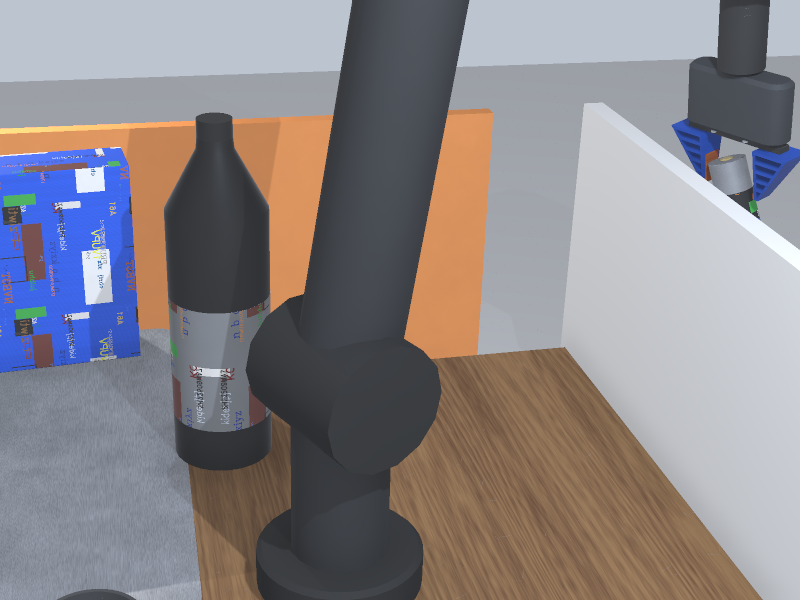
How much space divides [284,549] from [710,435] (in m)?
0.365

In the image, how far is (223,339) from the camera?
1078 millimetres

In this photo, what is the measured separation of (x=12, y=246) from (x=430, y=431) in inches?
17.31

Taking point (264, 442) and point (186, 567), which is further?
point (264, 442)

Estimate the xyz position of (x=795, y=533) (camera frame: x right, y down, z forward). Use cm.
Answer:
(29.1, 17.2, 93.9)

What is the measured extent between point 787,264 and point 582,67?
5.103 meters

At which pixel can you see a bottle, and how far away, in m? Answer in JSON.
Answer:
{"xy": [217, 302], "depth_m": 1.063}

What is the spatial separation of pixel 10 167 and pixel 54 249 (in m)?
0.089

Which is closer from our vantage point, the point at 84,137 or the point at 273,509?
the point at 273,509

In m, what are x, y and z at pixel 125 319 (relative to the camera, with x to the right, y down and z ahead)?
(-0.280, 0.020, 1.300)

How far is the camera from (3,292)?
4.088 ft

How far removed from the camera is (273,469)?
1.139 m

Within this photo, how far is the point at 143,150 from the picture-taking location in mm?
1526

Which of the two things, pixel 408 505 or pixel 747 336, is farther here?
pixel 408 505

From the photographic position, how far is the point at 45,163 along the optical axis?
1.231m

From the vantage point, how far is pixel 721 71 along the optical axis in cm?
107.2

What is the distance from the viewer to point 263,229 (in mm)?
1064

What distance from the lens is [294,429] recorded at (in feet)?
3.031
